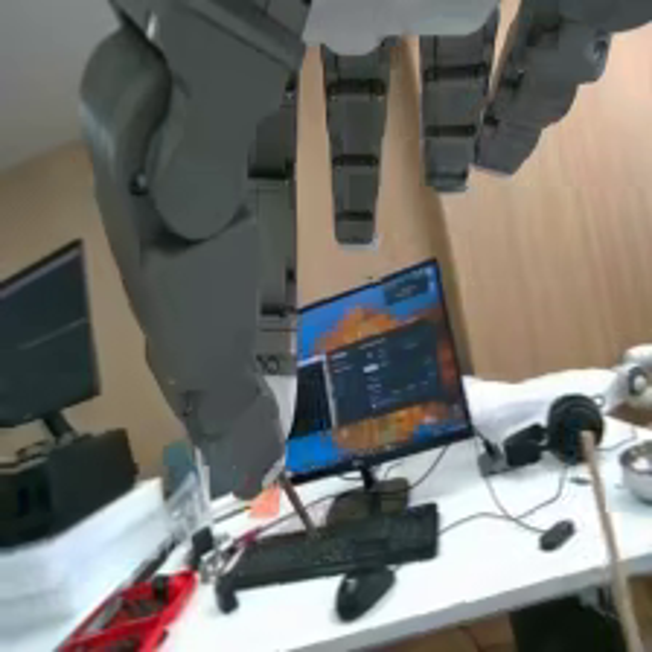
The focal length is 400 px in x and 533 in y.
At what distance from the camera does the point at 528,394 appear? About 0.956 meters.
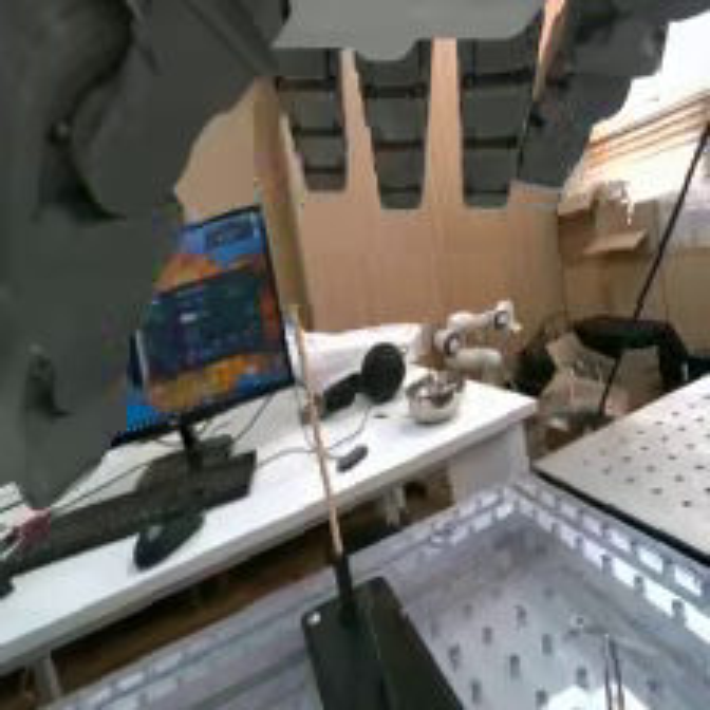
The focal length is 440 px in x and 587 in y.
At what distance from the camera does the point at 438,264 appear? About 2.797 meters.
